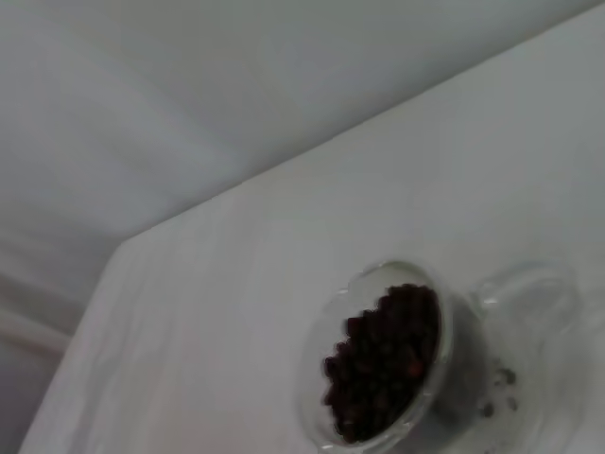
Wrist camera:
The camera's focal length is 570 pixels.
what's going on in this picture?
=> a blurry, tilted view of a white surface with a clear cup of dark reddish-brown bean-like pieces and another clear container beside it.
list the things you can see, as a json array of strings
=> ["clear cup", "dark reddish-brown bean-like pieces", "clear container", "white table"]
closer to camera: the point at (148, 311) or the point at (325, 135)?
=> The point at (325, 135).
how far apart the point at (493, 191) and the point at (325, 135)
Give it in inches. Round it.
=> 10 inches.
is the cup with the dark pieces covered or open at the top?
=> open at the top
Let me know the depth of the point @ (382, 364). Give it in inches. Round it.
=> 10 inches.
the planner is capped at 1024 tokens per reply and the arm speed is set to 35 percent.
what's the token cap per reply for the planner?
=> 1024 tokens
